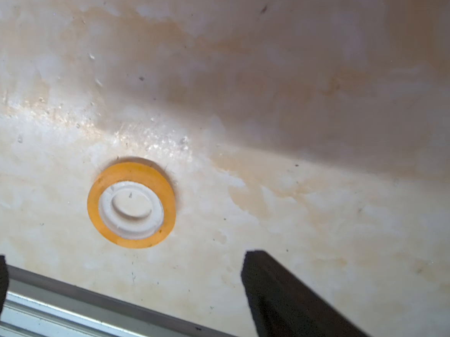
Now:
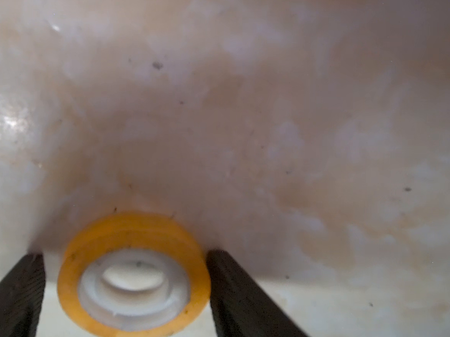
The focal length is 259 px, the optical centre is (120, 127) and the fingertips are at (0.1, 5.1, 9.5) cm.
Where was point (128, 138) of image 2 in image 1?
[125, 116]
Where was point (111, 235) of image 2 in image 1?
[120, 172]
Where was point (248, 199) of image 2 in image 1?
[195, 160]
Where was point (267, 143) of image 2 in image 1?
[203, 126]
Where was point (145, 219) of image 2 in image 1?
[137, 165]
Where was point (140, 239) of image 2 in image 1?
[136, 177]
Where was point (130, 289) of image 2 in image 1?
[127, 213]
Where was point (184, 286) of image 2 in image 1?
[160, 214]
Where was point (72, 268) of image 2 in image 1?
[97, 189]
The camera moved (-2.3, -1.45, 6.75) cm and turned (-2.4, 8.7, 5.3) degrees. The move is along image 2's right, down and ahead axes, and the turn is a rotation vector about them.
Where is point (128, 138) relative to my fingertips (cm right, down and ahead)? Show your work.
In image 1: (125, 116)
Lens distortion: small
Corrected for the turn = (125, 116) rotated by (2.4, -8.7, -5.3) degrees = (84, 106)
Disparity in x = 84 - 128 = -44 px
Pixels from centre = 84 - 120 = -36 px
Depth = (focal length * move right - pixels from centre * move ahead) / disparity = (259 * (-2.3) - (-36) * 6.75) / (-44) = (-595.7 - (-243)) / (-44) = -352.7 / (-44) = 8.0 cm
Right of the camera = (x - centre x) * depth / focal length = (128 - 120) * 8.0 / 259 = 0.2 cm
Down from the camera = (y - centre y) * depth / focal length = (138 - 127) * 8.0 / 259 = 0.3 cm
Offset = (right, down, depth) - fingertips = (0.2, 0.3, 8.0) - (0.1, 5.1, 9.5) = (0.1, -4.8, -1.5) cm
If I closed now, would that point be between the fingertips? no
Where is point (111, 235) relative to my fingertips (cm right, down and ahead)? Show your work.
In image 1: (120, 172)
Lens distortion: small
Corrected for the turn = (120, 172) rotated by (2.4, -8.7, -5.3) degrees = (84, 163)
Disparity in y = 163 - 235 = -72 px
Pixels from centre = 163 - 127 = 36 px
Depth = (focal length * move down - pixels from centre * move ahead) / disparity = (259 * (-1.45) - 36 * 6.75) / (-72) = (-375.55 - 243) / (-72) = -618.55 / (-72) = 8.6 cm
Right of the camera ≈ -0.3 cm
Down from the camera ≈ 3.3 cm
Offset = (right, down, depth) - fingertips = (-0.3, 3.3, 8.6) - (0.1, 5.1, 9.5) = (-0.4, -1.8, -0.9) cm
If I closed now, would that point be between the fingertips? no
